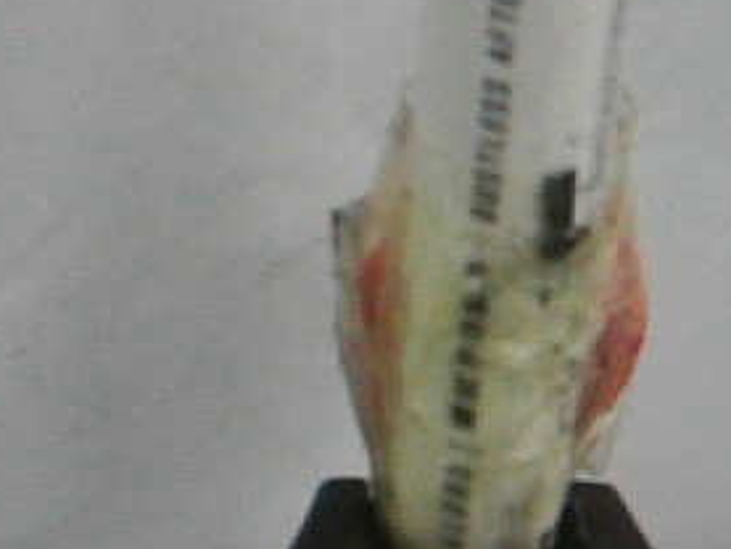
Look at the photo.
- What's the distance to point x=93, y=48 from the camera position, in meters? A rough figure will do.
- 0.13 m
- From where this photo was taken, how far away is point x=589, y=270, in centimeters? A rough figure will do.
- 10 cm
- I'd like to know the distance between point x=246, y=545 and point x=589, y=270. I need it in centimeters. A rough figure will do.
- 8 cm
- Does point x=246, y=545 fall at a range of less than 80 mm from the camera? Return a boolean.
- false
